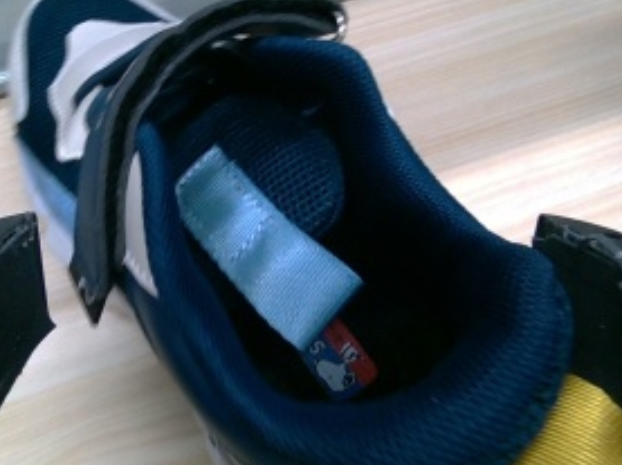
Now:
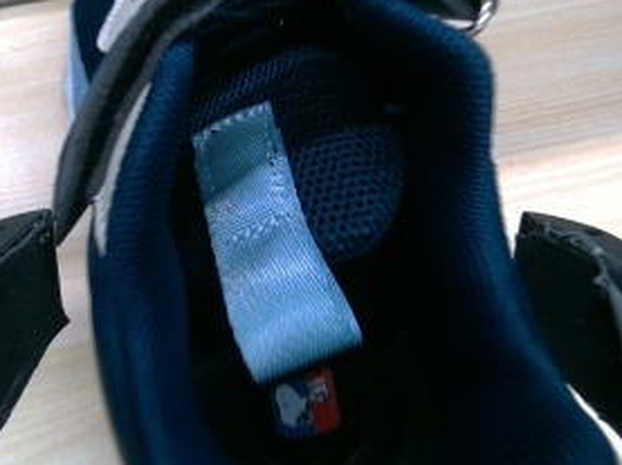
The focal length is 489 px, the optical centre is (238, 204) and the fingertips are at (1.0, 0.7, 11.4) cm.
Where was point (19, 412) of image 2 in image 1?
out of view
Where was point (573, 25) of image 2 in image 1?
[446, 67]
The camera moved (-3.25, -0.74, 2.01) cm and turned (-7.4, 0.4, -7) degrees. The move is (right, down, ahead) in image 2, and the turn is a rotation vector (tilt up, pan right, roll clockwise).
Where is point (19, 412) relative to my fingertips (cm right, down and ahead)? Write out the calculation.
In image 1: out of view, so can't triangulate
Depth ≈ 14.0 cm
Right of the camera = (x - centre x) * depth / focal length = (19 - 238) * 14.0 / 489 = -6.3 cm
Down from the camera = (y - centre y) * depth / focal length = (412 - 204) * 14.0 / 489 = 6.0 cm
From the fingertips = (right, down, depth) - fingertips = (-6.3, 6.0, 14.0) - (1.0, 0.7, 11.4) = (-7.3, 5.3, 2.6) cm
Between the fingers? no
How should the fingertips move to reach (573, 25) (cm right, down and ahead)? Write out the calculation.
In image 1: (446, 67)
Lens distortion: small
Corrected for the turn = (446, 67) rotated by (7.4, -0.4, 7) degrees = (470, 25)
Parallax in x = 470 - 573 = -103 px
Pixels from centre = 470 - 238 = 232 px
Depth = (focal length * move right - pixels from centre * move ahead) / parallax = (489 * (-3.25) - 232 * 2.01) / (-103) = (-1589.25 - 466.32) / (-103) = -2055.57 / (-103) = 20.0 cm
Right of the camera ≈ 13.9 cm
Down from the camera ≈ -7.4 cm
From the fingertips = (right, down, depth) - fingertips = (13.9, -7.4, 20.0) - (1.0, 0.7, 11.4) = (12.9, -8.1, 8.6) cm
Between the fingers? no
